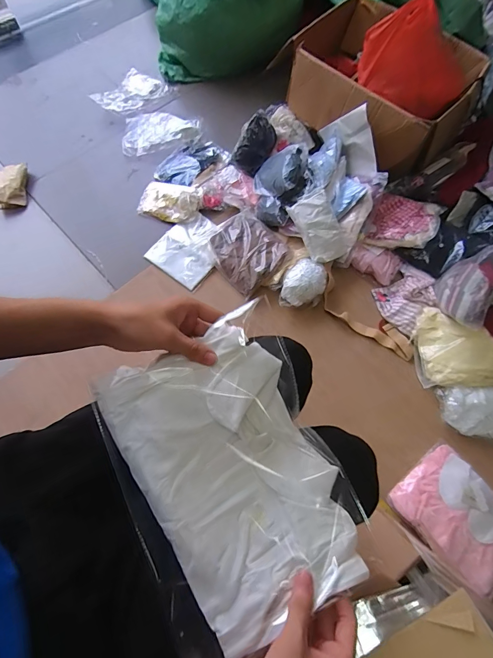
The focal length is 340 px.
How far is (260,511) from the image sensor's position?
37.5 centimetres

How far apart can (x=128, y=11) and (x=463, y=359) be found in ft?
7.25

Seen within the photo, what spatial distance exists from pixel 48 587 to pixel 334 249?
1069mm

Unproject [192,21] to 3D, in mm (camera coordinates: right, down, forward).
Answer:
(-218, -1228, 1373)

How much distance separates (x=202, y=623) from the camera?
0.34 metres

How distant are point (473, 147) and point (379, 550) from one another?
51.97 inches

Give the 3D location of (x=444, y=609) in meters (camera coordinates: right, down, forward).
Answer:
(0.220, 0.312, 0.382)

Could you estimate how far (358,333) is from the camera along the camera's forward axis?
1.12m

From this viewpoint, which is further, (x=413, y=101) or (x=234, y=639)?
(x=413, y=101)

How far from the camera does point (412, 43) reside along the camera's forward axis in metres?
1.11

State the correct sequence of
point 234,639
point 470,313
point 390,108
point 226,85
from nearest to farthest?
1. point 234,639
2. point 470,313
3. point 390,108
4. point 226,85

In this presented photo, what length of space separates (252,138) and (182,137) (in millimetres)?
282

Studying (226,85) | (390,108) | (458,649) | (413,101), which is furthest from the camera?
(226,85)

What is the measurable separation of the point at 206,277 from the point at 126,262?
0.31 meters

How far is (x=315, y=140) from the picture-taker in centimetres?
135.2

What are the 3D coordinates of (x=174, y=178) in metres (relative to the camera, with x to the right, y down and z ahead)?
(-0.269, -0.566, 1.291)

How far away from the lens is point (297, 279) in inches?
42.99

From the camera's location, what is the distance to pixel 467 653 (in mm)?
378

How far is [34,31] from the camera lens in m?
1.63

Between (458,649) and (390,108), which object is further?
(390,108)

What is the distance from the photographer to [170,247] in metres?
1.21

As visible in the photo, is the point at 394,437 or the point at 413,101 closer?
the point at 394,437

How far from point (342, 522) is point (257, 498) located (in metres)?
0.10
